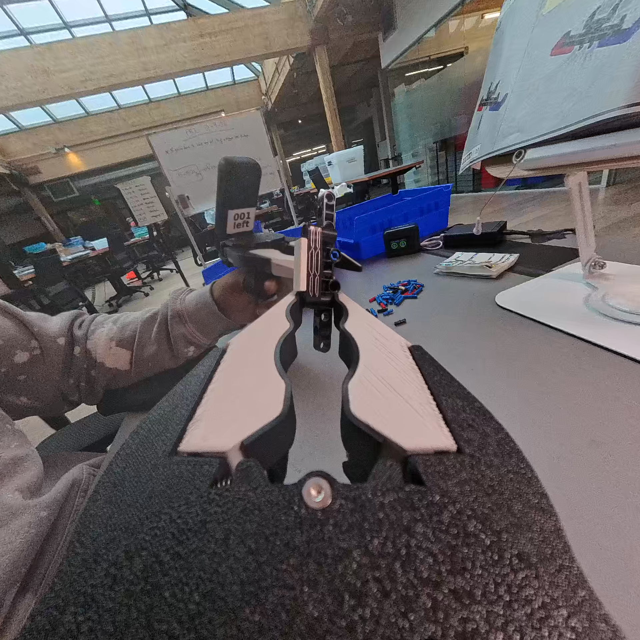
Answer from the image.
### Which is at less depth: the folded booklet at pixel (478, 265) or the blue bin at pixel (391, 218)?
the folded booklet

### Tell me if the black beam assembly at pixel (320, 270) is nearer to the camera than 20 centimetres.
yes

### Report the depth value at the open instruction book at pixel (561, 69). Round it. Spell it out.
twenty-three centimetres

